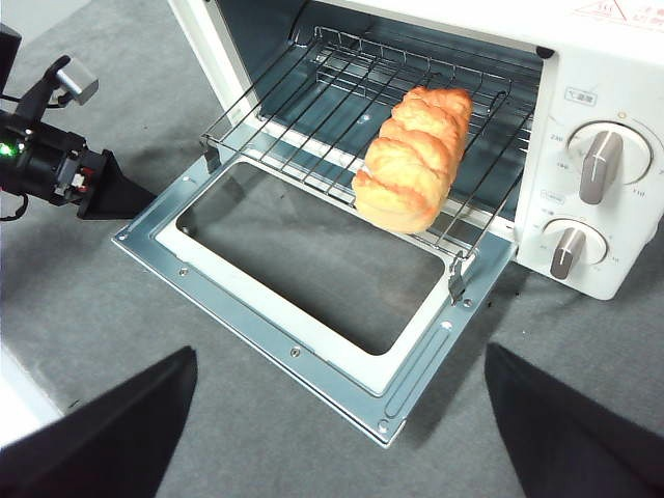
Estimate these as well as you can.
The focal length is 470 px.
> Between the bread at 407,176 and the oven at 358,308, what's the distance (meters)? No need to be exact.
0.14 meters
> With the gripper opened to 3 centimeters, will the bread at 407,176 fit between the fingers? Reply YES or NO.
NO
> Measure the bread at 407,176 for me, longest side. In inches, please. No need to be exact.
4 inches
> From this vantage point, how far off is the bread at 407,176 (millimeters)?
282 millimeters
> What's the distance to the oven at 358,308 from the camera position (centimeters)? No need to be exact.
38 centimeters
